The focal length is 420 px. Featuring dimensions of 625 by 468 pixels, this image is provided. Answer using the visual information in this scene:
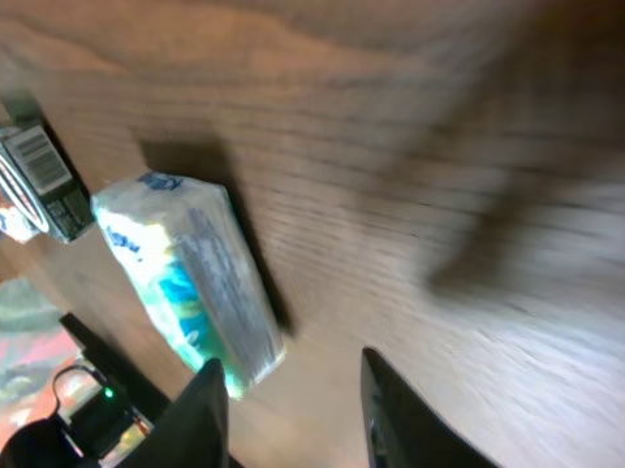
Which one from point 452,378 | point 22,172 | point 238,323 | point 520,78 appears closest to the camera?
point 520,78

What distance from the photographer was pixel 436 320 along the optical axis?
0.105 meters

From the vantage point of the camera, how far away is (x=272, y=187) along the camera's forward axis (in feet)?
0.376

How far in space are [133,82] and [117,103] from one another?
0.019 meters

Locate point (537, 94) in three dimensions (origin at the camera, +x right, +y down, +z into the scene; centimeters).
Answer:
(3.2, -2.0, 6.3)

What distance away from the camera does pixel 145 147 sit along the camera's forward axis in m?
0.149

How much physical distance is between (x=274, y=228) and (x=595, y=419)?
8.8 centimetres

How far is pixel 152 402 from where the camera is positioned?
504 mm

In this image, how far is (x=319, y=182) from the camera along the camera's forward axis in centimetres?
10.2

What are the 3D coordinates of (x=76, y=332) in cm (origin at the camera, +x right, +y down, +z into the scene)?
(-35.4, 14.8, 60.7)

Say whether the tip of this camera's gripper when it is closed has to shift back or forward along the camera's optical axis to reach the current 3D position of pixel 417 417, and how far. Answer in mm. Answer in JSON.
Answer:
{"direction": "back", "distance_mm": 30}

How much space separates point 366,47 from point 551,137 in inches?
1.30

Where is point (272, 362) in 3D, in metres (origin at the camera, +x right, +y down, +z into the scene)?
(-0.015, 0.048, 0.157)

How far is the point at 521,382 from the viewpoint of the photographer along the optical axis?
0.099 meters

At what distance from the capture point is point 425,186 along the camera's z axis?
84 millimetres

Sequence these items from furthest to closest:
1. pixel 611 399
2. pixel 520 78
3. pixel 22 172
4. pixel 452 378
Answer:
pixel 22 172 → pixel 452 378 → pixel 611 399 → pixel 520 78

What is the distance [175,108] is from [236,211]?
36 millimetres

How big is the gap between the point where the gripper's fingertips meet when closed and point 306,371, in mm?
81

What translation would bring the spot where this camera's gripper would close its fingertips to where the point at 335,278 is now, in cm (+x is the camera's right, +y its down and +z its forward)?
(1.4, -2.2, 2.7)

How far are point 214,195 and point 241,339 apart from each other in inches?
2.00

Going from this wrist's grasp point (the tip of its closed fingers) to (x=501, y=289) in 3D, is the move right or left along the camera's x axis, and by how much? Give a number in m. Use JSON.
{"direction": "right", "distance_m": 0.045}

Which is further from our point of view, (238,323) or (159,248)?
(238,323)

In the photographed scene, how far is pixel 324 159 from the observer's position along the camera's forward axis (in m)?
0.096

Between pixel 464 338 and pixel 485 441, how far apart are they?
4.0cm

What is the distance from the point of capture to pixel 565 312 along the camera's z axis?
81mm

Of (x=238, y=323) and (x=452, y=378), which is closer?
(x=452, y=378)

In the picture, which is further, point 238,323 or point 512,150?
point 238,323
